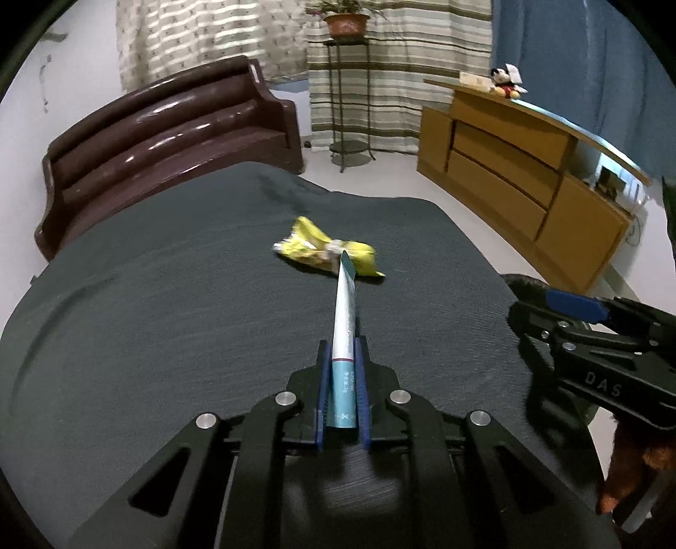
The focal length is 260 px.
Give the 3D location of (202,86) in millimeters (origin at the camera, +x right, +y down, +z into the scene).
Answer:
(-976, -1371, 1217)

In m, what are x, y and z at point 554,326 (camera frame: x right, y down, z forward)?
(0.118, 0.024, 0.106)

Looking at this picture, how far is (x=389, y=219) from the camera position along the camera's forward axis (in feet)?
0.740

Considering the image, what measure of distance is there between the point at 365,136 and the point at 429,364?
188.8cm

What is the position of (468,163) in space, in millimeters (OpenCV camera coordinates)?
(635, -605, 1096)

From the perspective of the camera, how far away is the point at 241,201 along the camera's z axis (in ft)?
0.989

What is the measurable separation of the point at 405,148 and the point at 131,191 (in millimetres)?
1870

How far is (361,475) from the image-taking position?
0.095m

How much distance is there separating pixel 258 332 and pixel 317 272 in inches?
2.39

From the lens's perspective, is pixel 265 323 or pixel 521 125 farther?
pixel 521 125

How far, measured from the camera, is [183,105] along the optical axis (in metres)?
1.196

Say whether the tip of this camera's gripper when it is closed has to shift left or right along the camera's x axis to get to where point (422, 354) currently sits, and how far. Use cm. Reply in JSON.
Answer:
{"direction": "right", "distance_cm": 4.5}

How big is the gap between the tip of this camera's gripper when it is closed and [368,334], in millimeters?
25

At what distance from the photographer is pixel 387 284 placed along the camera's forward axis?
0.174 metres

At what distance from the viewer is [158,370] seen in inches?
5.12

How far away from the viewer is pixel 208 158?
3.867 ft

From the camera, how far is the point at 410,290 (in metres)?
0.169

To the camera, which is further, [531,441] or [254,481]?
[531,441]

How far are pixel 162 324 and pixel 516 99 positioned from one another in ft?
4.528

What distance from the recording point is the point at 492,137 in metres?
0.879

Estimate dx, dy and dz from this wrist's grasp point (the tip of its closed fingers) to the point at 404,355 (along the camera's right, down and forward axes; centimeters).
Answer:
(3.5, 0.6, 0.8)

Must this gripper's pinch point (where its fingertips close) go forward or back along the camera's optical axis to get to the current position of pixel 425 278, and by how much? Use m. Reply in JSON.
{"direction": "forward", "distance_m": 0.045}

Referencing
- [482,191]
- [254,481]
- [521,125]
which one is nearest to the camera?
[254,481]

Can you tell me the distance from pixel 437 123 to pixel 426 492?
1.530m

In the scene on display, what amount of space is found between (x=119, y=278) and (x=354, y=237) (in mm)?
238

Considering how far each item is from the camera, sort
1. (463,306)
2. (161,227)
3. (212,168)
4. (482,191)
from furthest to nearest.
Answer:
(212,168)
(482,191)
(161,227)
(463,306)
